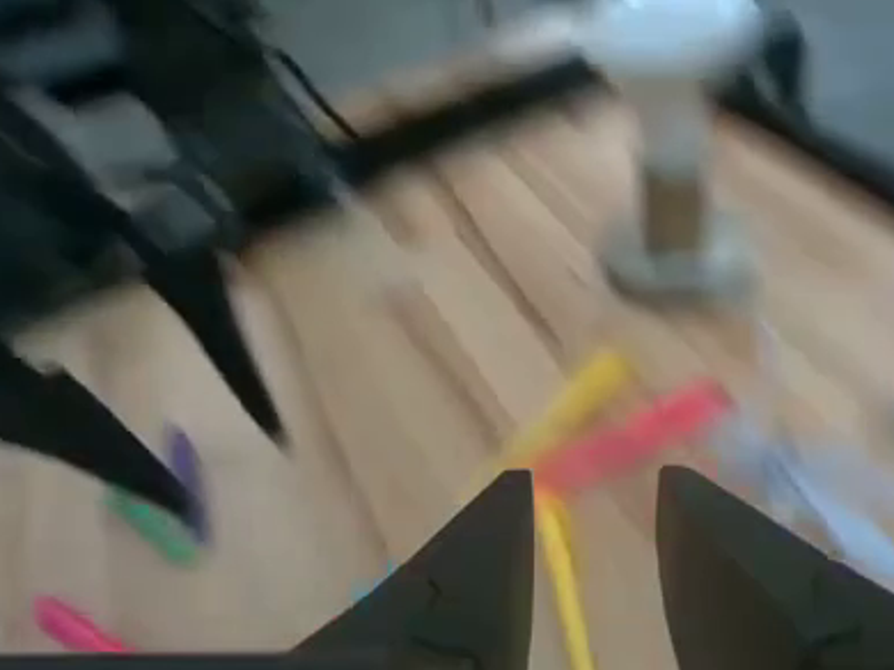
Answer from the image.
### So how far away from us is the pink marker @ (63, 620) in this picture?
A) 371 mm
B) 700 mm
A

### How far left/right must the TCP travel to sit in line with the pink marker @ (63, 620)?
A) 245 mm to the left
B) 245 mm to the right
A

### in gripper frame, up/down to the pink marker @ (63, 620)?
A) 192 mm up
B) 192 mm down
B

